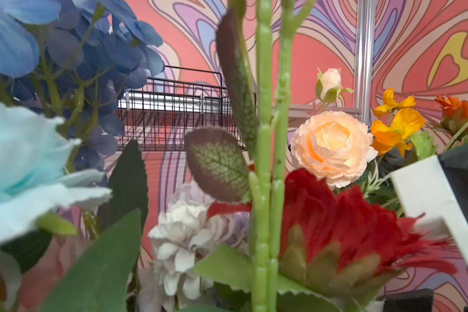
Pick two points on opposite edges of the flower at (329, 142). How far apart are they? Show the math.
Real span ≈ 7.6 cm
Edges: (302, 123), (365, 168)
Span in the image = sqrt((365 - 302)^2 + (168 - 123)^2) = 77 px
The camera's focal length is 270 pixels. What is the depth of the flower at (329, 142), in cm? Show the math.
Depth = focal length * real span / span in the image = 270 * 7.6 / 77 = 26.6 cm
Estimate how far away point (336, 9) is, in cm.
70.6
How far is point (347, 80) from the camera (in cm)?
74.6
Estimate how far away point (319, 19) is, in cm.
69.0
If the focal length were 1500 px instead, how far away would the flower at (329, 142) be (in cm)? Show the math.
Depth = focal length * real span / span in the image = 1500 * 7.6 / 77 = 148.1 cm
